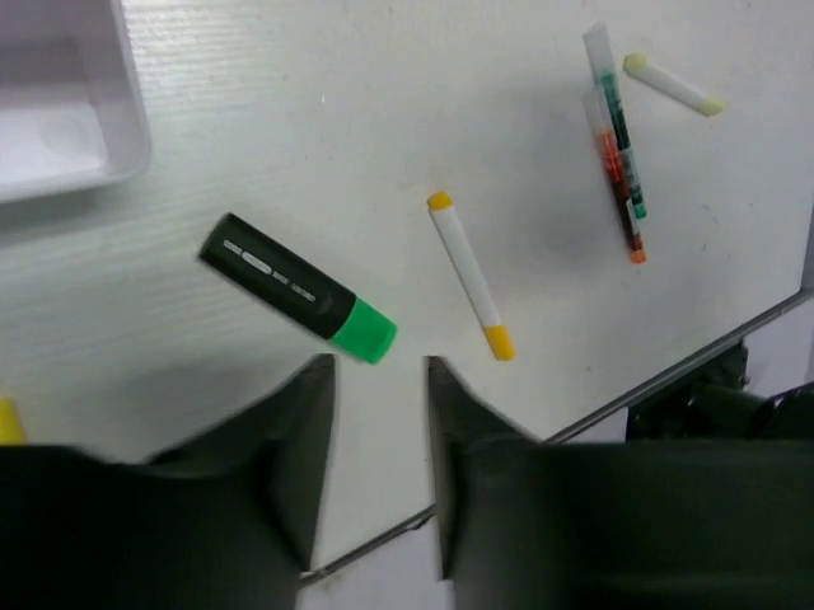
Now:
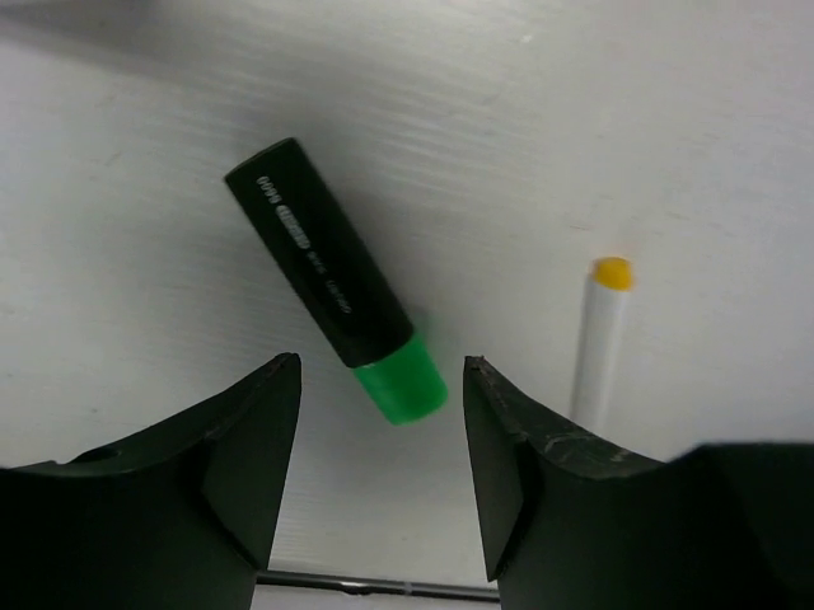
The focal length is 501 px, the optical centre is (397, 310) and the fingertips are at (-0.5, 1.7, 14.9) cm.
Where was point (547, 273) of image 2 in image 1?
[406, 221]
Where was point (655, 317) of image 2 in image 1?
[476, 213]
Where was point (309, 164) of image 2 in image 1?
[245, 223]
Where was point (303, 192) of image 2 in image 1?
[251, 239]
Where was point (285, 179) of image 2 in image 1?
[237, 237]
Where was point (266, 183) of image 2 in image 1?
[229, 243]
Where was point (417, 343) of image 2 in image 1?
[360, 303]
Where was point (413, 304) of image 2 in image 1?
[343, 282]
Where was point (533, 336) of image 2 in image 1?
[420, 263]
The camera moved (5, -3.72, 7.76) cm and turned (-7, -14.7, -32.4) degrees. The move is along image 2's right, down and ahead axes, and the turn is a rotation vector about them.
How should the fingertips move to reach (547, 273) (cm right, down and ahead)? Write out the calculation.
Same point in image 1: (406, 221)
Lens distortion: small
With the camera's turn undone = (406, 221) rotated by (7, 14.7, 32.4) degrees = (602, 211)
Disparity in y = 211 - 273 = -62 px
Pixels from centre = 211 - 310 = -99 px
Depth = (focal length * move down - pixels from centre * move ahead) / disparity = (501 * (-3.72) - (-99) * 7.76) / (-62) = (-1863.72 - (-768.24)) / (-62) = -1095.48 / (-62) = 17.7 cm
Right of the camera = (x - centre x) * depth / focal length = (547 - 397) * 17.7 / 501 = 5.3 cm
Down from the camera = (y - centre y) * depth / focal length = (273 - 310) * 17.7 / 501 = -1.3 cm
Offset = (right, down, depth) - fingertips = (5.3, -1.3, 17.7) - (-0.5, 1.7, 14.9) = (5.8, -3.0, 2.8) cm
Between the fingers? no
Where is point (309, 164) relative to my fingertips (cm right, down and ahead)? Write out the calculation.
Same point in image 1: (245, 223)
Lens distortion: small
With the camera's turn undone = (245, 223) rotated by (7, 14.7, 32.4) degrees = (455, 131)
Disparity in x = 455 - 309 = 146 px
Pixels from centre = 455 - 397 = 58 px
Depth = (focal length * move right - pixels from centre * move ahead) / disparity = (501 * 5 - 58 * 7.76) / 146 = (2505 - 450.08) / 146 = 2054.92 / 146 = 14.1 cm
Right of the camera = (x - centre x) * depth / focal length = (309 - 397) * 14.1 / 501 = -2.5 cm
Down from the camera = (y - centre y) * depth / focal length = (164 - 310) * 14.1 / 501 = -4.1 cm
Offset = (right, down, depth) - fingertips = (-2.5, -4.1, 14.1) - (-0.5, 1.7, 14.9) = (-2.0, -5.8, -0.8) cm
Between the fingers? no
